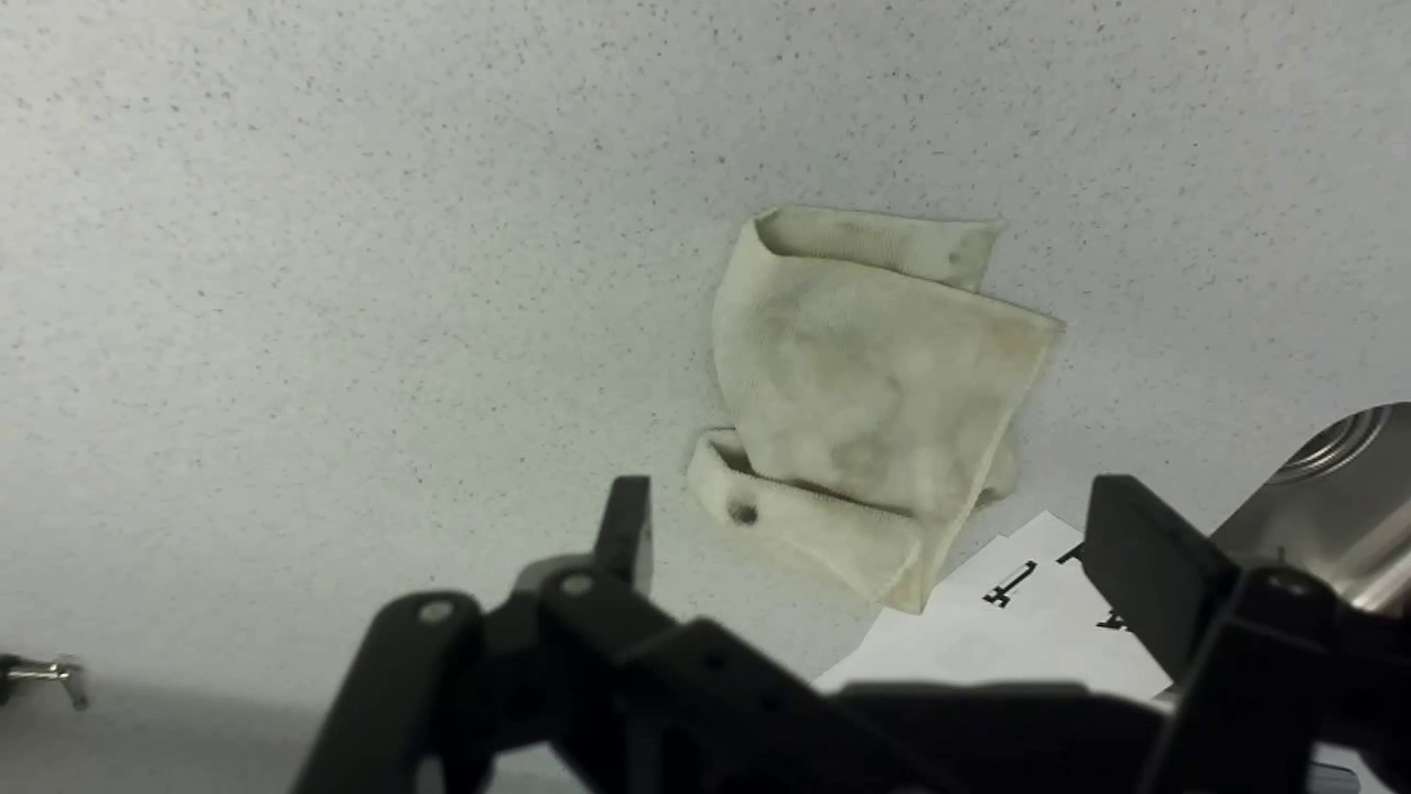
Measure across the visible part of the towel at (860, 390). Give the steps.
True span ≈ 15.0 cm
Edges: (714, 346), (1006, 435)
Apparent span = √((1006 - 714)² + (435 - 346)²) = 305 px
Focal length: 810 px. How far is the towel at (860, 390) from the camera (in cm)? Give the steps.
Distance = focal length × true span / apparent span = 810 × 15.0 / 305 = 39.8 cm
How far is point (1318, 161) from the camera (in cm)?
33.3
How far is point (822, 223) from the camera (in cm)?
33.6
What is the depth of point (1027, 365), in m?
0.379
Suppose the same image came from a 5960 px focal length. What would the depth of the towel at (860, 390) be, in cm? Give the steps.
Distance = focal length × true span / apparent span = 5960 × 15.0 / 305 = 293.1 cm
